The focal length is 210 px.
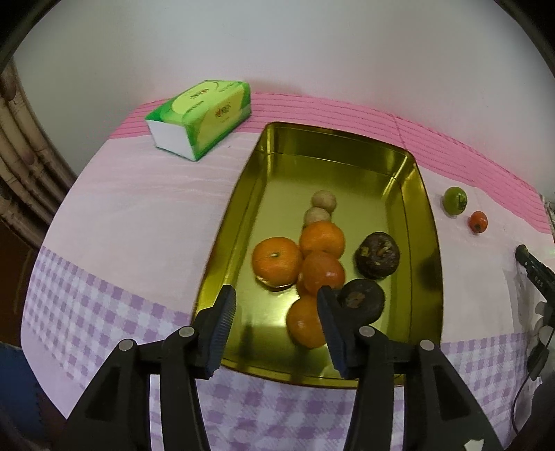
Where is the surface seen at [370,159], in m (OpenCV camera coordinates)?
(0.114, -0.092, 0.232)

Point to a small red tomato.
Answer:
(479, 222)

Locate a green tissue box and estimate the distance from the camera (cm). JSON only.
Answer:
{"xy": [201, 118], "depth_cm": 22.2}

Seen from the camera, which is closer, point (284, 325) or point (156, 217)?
point (284, 325)

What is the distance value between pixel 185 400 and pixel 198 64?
19.16 inches

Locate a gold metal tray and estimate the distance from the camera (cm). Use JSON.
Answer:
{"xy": [427, 222], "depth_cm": 16.5}

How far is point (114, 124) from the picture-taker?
0.44 meters

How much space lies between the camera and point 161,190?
0.769 feet

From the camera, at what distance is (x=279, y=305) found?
173 mm

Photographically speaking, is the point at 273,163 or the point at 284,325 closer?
the point at 284,325

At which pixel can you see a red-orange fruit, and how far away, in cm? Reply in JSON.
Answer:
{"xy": [323, 272], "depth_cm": 14.9}

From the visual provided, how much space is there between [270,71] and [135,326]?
0.44 metres

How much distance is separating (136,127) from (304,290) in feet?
1.40

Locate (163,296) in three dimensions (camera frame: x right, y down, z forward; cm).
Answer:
(-10.5, 5.7, 17.3)

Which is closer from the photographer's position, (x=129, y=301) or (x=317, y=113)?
(x=129, y=301)

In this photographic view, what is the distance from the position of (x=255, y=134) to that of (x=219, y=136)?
5.2cm

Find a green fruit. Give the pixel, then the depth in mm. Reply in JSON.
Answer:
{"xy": [455, 200], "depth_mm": 200}

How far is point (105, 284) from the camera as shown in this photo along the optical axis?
6.78 inches

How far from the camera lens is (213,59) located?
0.30 m

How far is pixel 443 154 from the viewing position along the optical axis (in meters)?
0.28

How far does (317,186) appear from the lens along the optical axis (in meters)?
0.23

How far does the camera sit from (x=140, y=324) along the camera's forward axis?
0.521ft
